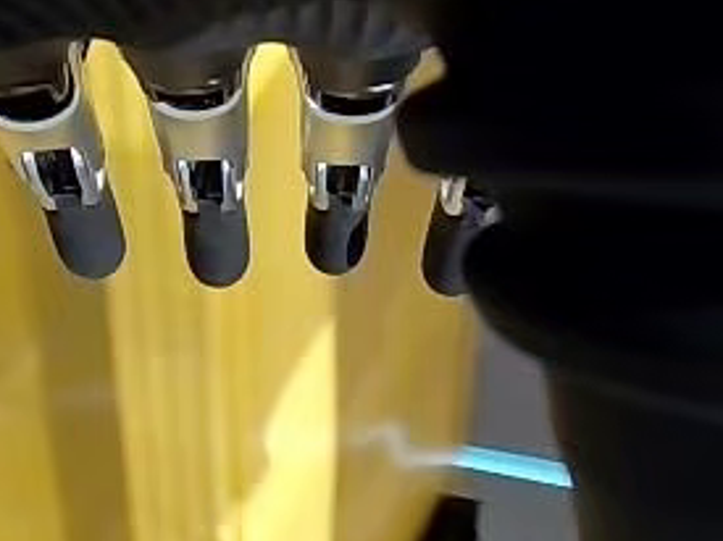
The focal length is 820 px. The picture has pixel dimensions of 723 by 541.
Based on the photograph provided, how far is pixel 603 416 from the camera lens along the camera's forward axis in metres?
0.067

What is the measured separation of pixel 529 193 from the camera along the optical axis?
6.7 cm

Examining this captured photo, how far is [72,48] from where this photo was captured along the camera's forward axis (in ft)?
0.380

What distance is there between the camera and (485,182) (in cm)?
6.9
